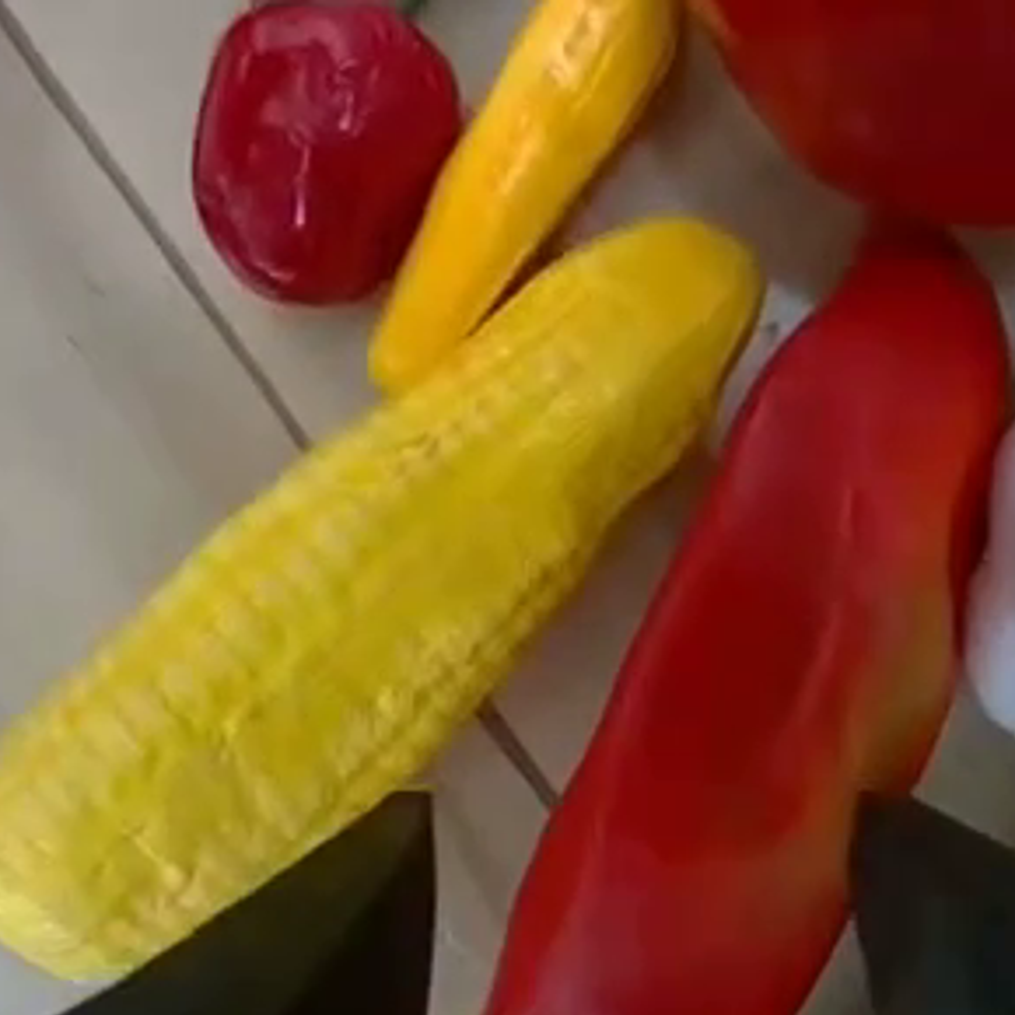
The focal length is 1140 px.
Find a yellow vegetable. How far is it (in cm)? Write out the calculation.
Pixel: (579, 71)
Edges: (452, 154), (562, 215)
Size in pixels = sqrt((562 - 452)^2 + (215 - 154)^2) = 126 px
Real size ≈ 1.5 cm
Distance from the camera = focal length * real size / size in pixels = 1140 * 1.5 / 126 = 13.6 cm
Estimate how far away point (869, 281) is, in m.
0.125
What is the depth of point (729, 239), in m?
0.131
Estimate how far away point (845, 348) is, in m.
0.123
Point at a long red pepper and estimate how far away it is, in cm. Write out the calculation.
Pixel: (789, 677)
Edges: (631, 656), (903, 784)
Size in pixels = sqrt((903 - 631)^2 + (784 - 656)^2) = 301 px
Real size ≈ 3.4 cm
Distance from the camera = focal length * real size / size in pixels = 1140 * 3.4 / 301 = 12.9 cm
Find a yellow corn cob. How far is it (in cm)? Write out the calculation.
Pixel: (299, 670)
Edges: (9, 943), (740, 248)
Size in pixels = sqrt((740 - 9)^2 + (943 - 248)^2) = 1009 px
Real size ≈ 11.7 cm
Distance from the camera = focal length * real size / size in pixels = 1140 * 11.7 / 1009 = 13.2 cm
